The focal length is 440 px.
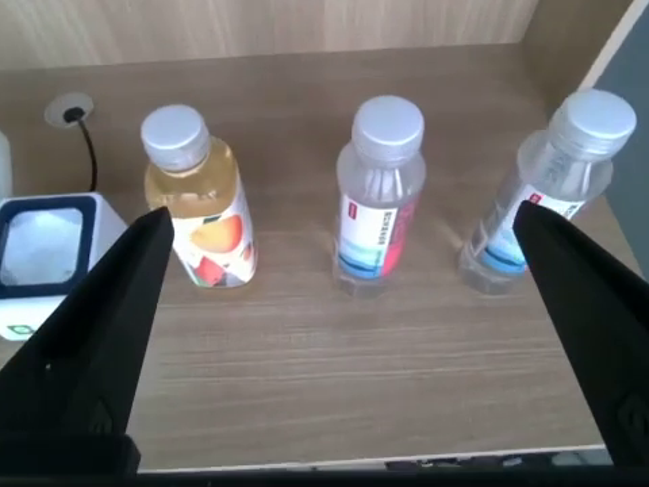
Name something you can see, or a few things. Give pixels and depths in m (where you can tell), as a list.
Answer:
- clear blue-labelled bottle [546,190]
- clear red-labelled bottle [379,196]
- white barcode scanner [35,257]
- juice bottle [198,203]: 0.303 m

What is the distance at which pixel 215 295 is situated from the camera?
0.41m

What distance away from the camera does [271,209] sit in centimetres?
46.7

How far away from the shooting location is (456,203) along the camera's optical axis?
1.540ft

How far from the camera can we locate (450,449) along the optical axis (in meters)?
0.34

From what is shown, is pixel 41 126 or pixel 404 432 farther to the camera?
pixel 41 126

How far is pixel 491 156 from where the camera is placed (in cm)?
50.1

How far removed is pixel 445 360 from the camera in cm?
38.5

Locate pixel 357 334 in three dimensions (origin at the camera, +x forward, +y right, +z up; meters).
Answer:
(0.397, 0.029, -0.081)

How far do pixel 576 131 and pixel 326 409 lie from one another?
26.7 centimetres

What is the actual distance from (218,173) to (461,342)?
0.25 meters

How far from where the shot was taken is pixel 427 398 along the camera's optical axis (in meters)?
0.37

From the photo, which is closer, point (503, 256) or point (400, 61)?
point (503, 256)

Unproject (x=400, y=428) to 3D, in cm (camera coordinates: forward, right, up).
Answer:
(35.3, 6.0, -14.7)

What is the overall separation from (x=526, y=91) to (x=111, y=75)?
0.53 meters

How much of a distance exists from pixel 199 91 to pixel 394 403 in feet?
1.41

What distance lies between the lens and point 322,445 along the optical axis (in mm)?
345
